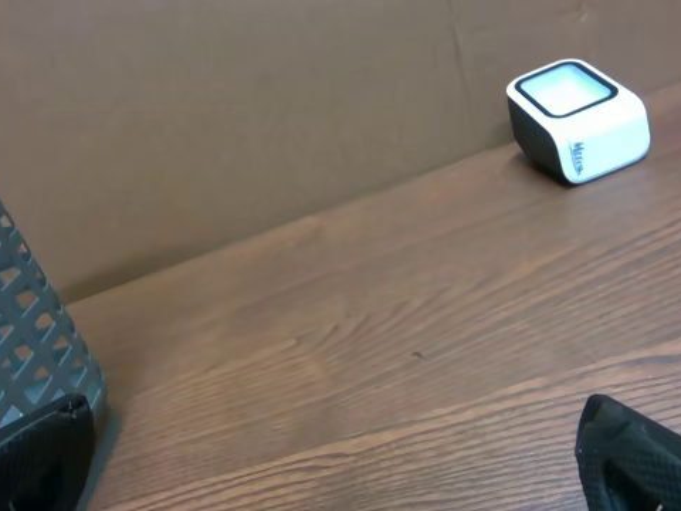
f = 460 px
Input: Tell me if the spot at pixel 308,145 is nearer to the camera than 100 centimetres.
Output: Yes
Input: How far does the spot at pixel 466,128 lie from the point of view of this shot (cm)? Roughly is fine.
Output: 60 centimetres
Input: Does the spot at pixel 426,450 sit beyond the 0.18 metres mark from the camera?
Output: Yes
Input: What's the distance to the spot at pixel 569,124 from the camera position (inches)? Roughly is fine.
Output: 17 inches
